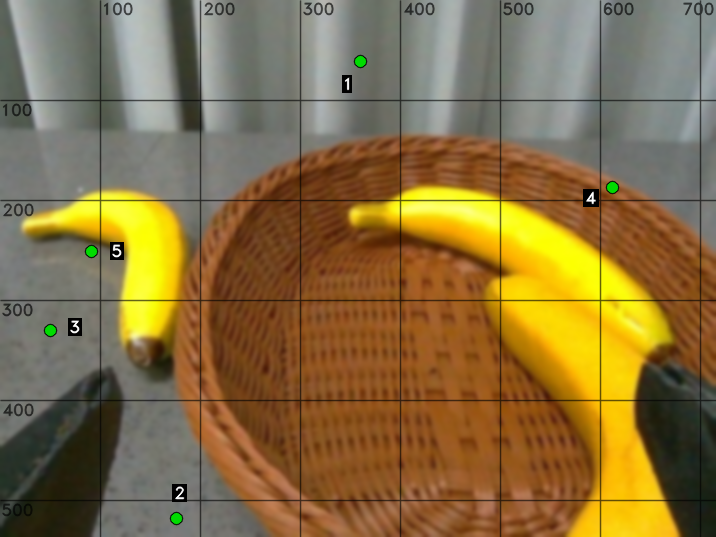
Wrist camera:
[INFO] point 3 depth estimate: 0.354 m
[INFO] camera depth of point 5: 0.425 m
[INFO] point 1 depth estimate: 0.628 m
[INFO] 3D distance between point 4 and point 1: 0.323 m
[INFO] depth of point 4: 0.388 m
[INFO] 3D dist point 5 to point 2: 0.228 m
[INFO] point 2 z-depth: 0.260 m
